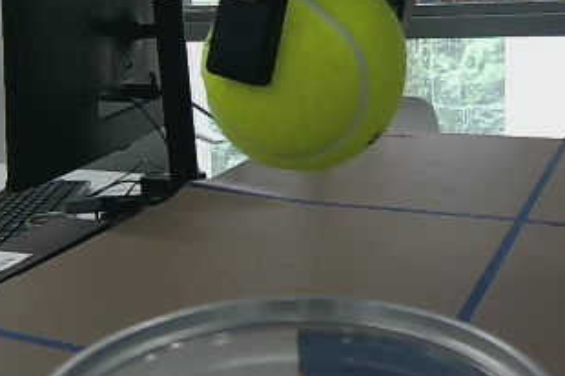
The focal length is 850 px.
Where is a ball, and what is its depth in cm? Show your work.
Pixel: (332, 95)
Edges: (229, 140), (390, 8)
Span in the image = √((390 - 229)² + (140 - 8)²) = 208 px
Real span ≈ 7.0 cm
Depth = focal length · real span / span in the image = 850 · 7.0 / 208 = 28.6 cm
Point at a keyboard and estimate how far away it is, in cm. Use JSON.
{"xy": [0, 218], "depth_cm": 124.9}
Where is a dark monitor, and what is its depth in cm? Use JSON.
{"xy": [93, 26], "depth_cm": 107.5}
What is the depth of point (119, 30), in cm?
114.2
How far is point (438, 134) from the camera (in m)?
1.263
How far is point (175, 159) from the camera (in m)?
1.160
